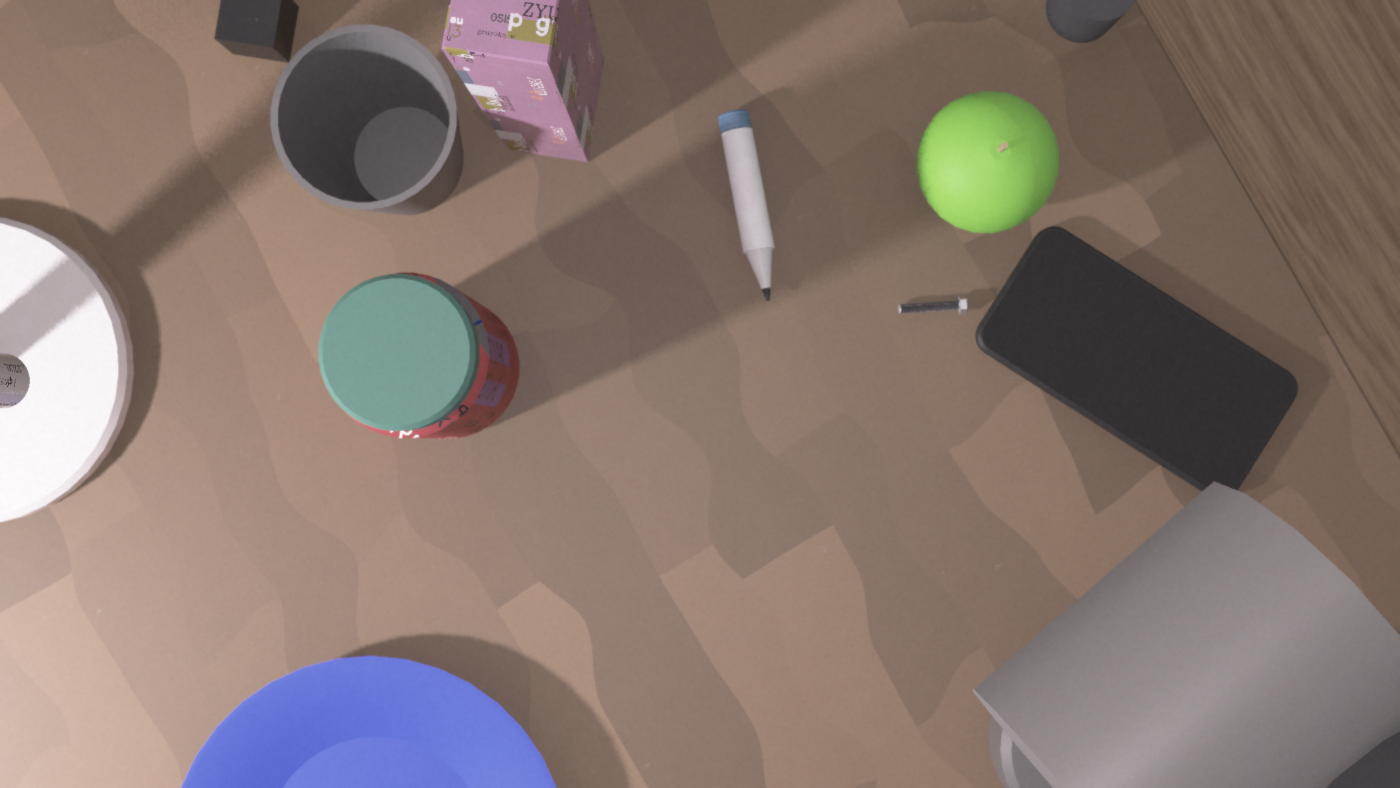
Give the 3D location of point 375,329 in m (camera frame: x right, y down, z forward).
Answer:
(-0.125, -0.025, 0.578)

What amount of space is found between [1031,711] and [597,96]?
1.524 ft

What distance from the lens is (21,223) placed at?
2.280ft

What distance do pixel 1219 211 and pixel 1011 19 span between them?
0.437 ft

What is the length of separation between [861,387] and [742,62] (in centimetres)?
16.3

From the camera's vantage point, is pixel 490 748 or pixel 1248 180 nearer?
pixel 490 748

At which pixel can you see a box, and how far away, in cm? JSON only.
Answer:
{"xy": [530, 70], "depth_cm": 53.8}

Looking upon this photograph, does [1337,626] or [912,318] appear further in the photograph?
[912,318]

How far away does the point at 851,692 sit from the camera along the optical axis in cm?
69.9

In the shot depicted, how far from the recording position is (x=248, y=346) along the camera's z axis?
70.4 cm

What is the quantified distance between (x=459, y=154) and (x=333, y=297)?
0.10 m

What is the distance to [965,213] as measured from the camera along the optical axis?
0.66m

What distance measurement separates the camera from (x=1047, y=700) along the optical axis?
0.30 m

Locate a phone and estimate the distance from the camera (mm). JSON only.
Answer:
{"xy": [1136, 361], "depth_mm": 695}

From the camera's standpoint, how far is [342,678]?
683mm

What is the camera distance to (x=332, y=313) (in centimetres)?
57.8

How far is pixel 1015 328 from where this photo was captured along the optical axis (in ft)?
2.28

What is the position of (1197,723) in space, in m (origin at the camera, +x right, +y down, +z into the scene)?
(0.096, 0.063, 0.289)

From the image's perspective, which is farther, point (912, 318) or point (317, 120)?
point (912, 318)
